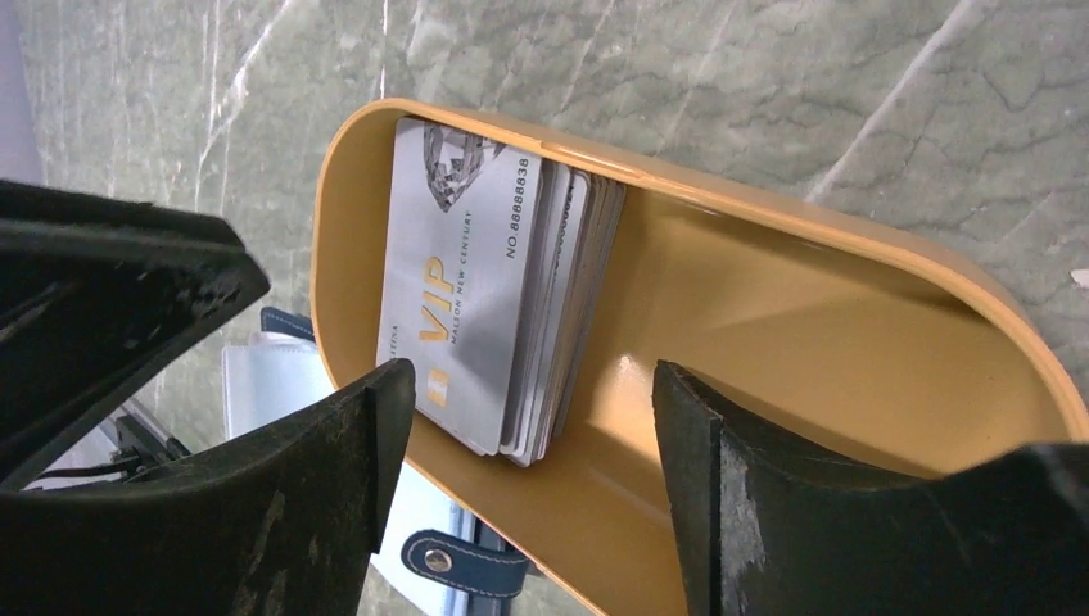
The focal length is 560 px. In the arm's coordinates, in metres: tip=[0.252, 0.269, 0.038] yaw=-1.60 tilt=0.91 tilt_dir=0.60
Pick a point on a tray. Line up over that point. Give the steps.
Tray: at (845, 326)
Going straight down, the gripper lands at: (534, 374)
Gap right in the picture ≈ 0.069 m
Gap up in the picture ≈ 0.018 m
Picture right, in the arm's axes = (cos(yaw), sin(yaw)) = (cos(-1.60), sin(-1.60)) = (-0.029, -1.000)
Picture up, in the arm's axes = (-sin(yaw), cos(yaw)) = (1.000, -0.029)
Move = gap right × picture right + gap up × picture up = 0.069 × (-0.029, -1.000) + 0.018 × (1.000, -0.029) = (0.016, -0.070) m
Goal = tip + move = (0.252, 0.269) + (0.016, -0.070) = (0.268, 0.199) m
Length of the move = √(0.016² + (-0.070)²) = 0.072 m
Already lined up (within 0.02 m)? 0.072 ≥ 0.02, so no
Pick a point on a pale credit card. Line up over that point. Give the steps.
Pale credit card: at (466, 179)
Going straight down, the gripper lands at: (534, 374)
Gap right in the picture ≈ -0.015 m
Gap up in the picture ≈ 0.052 m
Picture right, in the arm's axes = (cos(yaw), sin(yaw)) = (cos(-1.60), sin(-1.60)) = (-0.029, -1.000)
Picture up, in the arm's axes = (-sin(yaw), cos(yaw)) = (1.000, -0.029)
Move = gap right × picture right + gap up × picture up = -0.015 × (-0.029, -1.000) + 0.052 × (1.000, -0.029) = (0.052, 0.013) m
Goal = tip + move = (0.252, 0.269) + (0.052, 0.013) = (0.304, 0.282) m
Length of the move = √(0.052² + 0.013²) = 0.054 m
Already lined up (within 0.02 m)? 0.054 ≥ 0.02, so no
